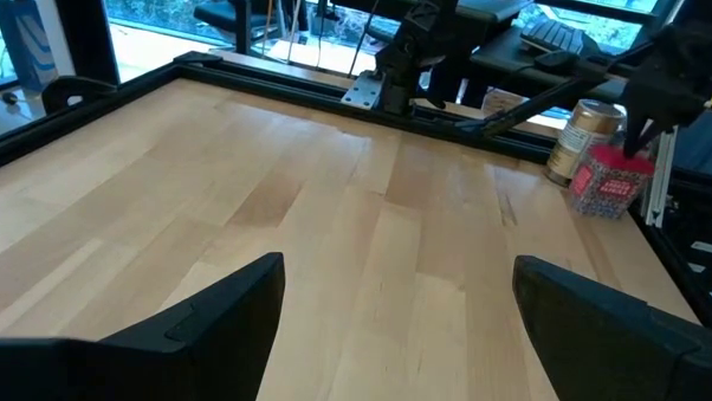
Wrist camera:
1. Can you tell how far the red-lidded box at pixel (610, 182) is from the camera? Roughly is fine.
47 cm
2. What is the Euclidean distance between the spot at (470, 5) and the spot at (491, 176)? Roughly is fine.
51 cm
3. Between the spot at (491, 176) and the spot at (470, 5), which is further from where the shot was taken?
The spot at (470, 5)
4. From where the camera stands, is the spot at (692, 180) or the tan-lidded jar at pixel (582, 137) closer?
The tan-lidded jar at pixel (582, 137)
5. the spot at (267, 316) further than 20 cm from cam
No
